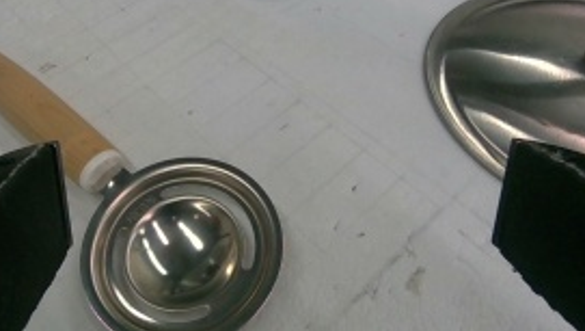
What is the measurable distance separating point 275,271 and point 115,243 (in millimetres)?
59

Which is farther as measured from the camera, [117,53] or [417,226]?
[117,53]

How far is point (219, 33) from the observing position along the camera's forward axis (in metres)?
0.247

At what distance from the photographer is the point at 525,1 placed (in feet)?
0.866

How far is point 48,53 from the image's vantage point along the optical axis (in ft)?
0.764

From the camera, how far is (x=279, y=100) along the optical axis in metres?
0.223

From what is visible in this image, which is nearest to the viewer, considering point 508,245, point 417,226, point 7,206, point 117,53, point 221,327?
point 7,206

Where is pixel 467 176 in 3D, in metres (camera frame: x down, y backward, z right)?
(0.004, -0.206, 0.071)

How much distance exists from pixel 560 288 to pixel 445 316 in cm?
9.5

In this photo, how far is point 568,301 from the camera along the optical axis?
84 mm

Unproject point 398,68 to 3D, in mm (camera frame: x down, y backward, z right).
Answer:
(-48, -238, 51)

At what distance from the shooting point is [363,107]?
0.223 m

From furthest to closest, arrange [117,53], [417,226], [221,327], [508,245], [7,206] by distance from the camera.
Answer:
[117,53] → [417,226] → [221,327] → [508,245] → [7,206]

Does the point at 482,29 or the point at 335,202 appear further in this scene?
the point at 482,29

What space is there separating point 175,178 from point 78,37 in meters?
0.118

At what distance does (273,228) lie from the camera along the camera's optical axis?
0.175 meters

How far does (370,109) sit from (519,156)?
0.135 meters

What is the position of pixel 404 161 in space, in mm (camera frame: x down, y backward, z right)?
(-2, -209, 47)

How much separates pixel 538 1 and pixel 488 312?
0.576ft

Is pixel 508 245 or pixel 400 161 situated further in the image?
pixel 400 161

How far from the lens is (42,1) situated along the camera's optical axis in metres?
0.256

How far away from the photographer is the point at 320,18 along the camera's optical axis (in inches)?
10.10

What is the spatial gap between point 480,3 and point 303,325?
0.648ft
